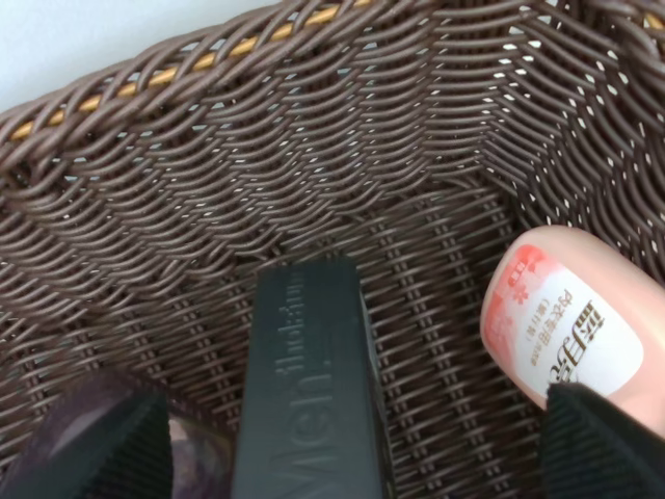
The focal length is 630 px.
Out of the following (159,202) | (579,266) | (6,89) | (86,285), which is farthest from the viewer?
(6,89)

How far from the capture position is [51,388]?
0.250m

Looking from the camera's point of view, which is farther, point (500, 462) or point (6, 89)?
point (6, 89)

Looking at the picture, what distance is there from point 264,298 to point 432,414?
8.6 centimetres

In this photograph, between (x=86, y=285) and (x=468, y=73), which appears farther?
(x=86, y=285)

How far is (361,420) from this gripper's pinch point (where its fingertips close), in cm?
2.7

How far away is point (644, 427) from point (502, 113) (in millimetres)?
143

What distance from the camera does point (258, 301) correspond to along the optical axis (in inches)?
7.60

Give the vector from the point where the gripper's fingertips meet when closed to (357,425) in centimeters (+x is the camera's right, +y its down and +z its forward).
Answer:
(0.1, 1.0, 2.4)

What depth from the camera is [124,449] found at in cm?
9.8

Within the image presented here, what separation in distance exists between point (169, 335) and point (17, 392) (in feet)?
0.209

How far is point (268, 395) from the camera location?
0.160m

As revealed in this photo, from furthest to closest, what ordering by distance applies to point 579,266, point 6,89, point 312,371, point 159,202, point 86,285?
1. point 6,89
2. point 86,285
3. point 159,202
4. point 579,266
5. point 312,371

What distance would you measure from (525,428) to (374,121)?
0.408 ft

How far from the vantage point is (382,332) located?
0.799 feet

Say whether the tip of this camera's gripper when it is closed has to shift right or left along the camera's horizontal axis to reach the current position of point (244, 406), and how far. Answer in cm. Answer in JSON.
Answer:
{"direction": "left", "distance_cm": 2.7}

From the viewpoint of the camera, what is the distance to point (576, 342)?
183 millimetres

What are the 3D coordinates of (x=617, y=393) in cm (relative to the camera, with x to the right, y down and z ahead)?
(7.5, 3.7, 17.0)

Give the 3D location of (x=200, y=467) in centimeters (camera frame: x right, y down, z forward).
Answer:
(-4.4, 6.8, 20.2)

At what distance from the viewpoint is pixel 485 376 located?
0.780 ft

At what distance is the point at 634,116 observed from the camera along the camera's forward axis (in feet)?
0.593

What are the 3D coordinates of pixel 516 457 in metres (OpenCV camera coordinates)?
(0.065, 0.074, 0.232)

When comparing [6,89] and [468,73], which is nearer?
[468,73]

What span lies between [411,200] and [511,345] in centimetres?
7.3

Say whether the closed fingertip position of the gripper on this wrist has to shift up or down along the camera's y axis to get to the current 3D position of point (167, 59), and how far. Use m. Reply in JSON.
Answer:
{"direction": "up", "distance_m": 0.083}

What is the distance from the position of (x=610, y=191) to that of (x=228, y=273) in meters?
0.142

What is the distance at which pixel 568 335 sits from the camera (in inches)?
7.29
